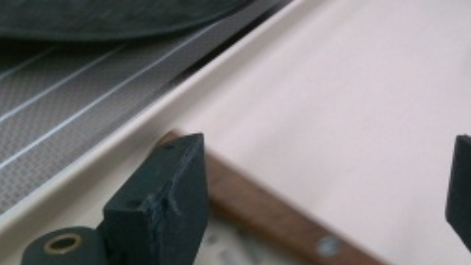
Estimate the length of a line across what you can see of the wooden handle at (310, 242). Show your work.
True size: about 1.2 cm
Edges: (300, 259), (321, 226)
Size in the image = sqrt((321 - 300)^2 + (259 - 226)^2) = 39 px
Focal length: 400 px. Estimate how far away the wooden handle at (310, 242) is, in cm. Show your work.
Distance = focal length * true size / size in the image = 400 * 1.2 / 39 = 12.3 cm
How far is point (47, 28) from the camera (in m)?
0.12
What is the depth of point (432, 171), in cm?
17.3
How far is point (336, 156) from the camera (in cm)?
15.9
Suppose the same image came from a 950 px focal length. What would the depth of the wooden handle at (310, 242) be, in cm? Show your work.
Distance = focal length * true size / size in the image = 950 * 1.2 / 39 = 29.2 cm
